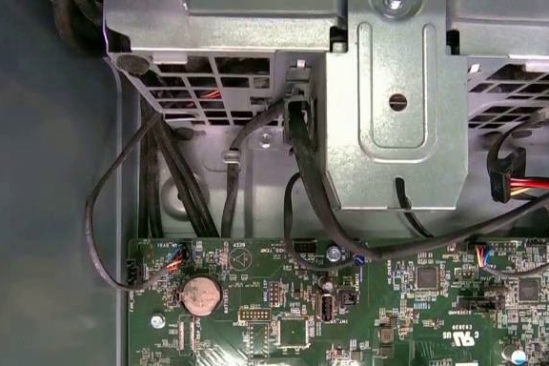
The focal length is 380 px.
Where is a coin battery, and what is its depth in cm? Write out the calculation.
Location: (200, 296)
Opposite edges: (186, 309), (217, 279)
Size in the image = √((217 − 186)² + (309 − 279)²) = 43 px
Physical size ≈ 2.2 cm
Depth = focal length × physical size / size in the image = 380 × 2.2 / 43 = 19.4 cm
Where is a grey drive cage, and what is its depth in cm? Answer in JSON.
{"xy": [389, 106], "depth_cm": 12.4}
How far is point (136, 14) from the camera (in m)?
0.123
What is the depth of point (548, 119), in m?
0.190
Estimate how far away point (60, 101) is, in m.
0.144
